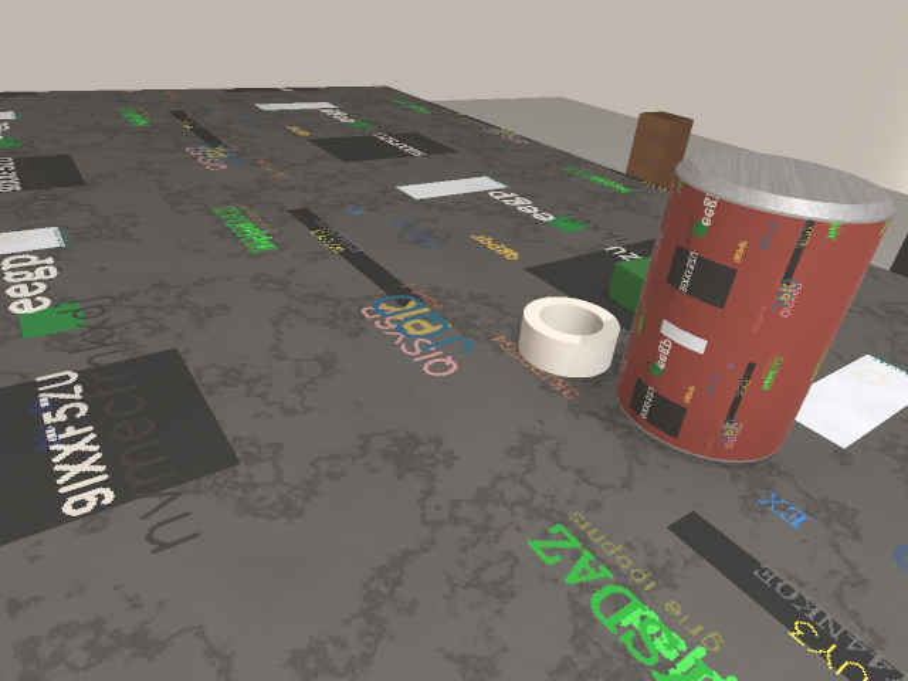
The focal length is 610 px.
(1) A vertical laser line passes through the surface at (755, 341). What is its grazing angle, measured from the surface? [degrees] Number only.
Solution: 0
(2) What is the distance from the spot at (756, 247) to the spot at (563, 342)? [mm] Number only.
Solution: 102
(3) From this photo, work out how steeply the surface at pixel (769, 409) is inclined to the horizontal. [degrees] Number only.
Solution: 90
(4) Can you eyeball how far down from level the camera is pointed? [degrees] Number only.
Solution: 31
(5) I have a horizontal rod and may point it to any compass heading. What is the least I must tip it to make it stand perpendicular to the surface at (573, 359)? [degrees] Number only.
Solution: 0
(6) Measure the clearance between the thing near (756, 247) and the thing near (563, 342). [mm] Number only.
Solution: 9
